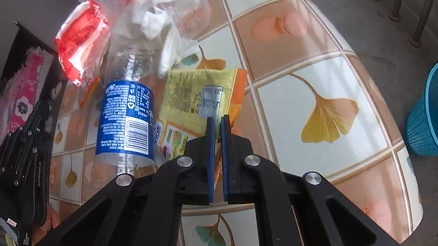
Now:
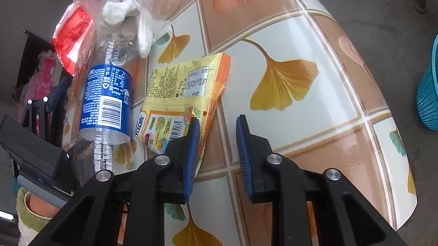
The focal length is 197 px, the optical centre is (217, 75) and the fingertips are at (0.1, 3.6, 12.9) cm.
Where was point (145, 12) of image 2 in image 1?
[174, 28]
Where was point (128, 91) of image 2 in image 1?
[152, 113]
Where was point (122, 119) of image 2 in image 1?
[148, 143]
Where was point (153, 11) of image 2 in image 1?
[179, 27]
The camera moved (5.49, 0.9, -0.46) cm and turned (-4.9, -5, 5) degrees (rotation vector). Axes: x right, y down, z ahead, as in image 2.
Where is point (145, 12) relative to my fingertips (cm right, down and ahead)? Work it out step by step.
Match in image 1: (174, 28)
Lens distortion: too large to triangulate
Depth: about 21.8 cm
Right of the camera: about -8.6 cm
Down from the camera: about -7.6 cm
From the fingertips = (right, down, depth) - fingertips = (-8.6, -7.6, 21.8) - (0.1, 3.6, 12.9) = (-8.7, -11.2, 8.9) cm
If I closed now, would that point be between the fingertips? no
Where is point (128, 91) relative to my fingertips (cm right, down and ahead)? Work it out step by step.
Match in image 1: (152, 113)
Lens distortion: too large to triangulate
Depth: about 20.6 cm
Right of the camera: about -10.1 cm
Down from the camera: about 1.9 cm
From the fingertips = (right, down, depth) - fingertips = (-10.1, 1.9, 20.6) - (0.1, 3.6, 12.9) = (-10.2, -1.7, 7.7) cm
If I closed now, would that point be between the fingertips? no
